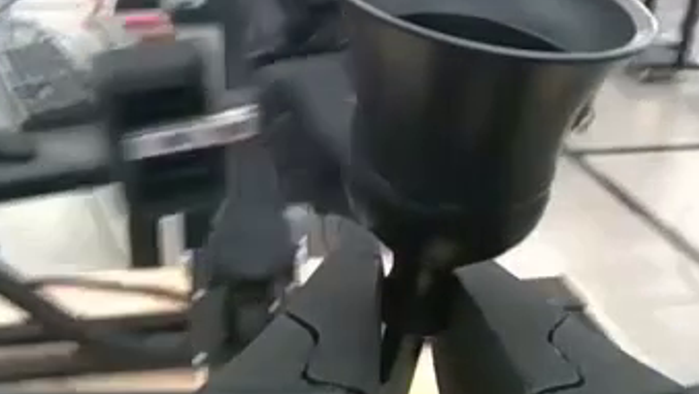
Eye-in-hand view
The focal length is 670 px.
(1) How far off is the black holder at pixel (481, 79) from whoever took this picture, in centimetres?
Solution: 7.6 centimetres.
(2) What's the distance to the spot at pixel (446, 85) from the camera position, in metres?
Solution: It's 0.077 metres away.
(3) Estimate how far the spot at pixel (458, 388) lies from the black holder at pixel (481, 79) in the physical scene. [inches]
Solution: The distance is about 1.4 inches.
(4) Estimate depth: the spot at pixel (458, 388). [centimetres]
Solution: It's about 8.1 centimetres away.
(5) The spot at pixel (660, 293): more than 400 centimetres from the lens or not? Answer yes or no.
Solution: no
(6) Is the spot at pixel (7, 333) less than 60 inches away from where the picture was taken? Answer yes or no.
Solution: yes
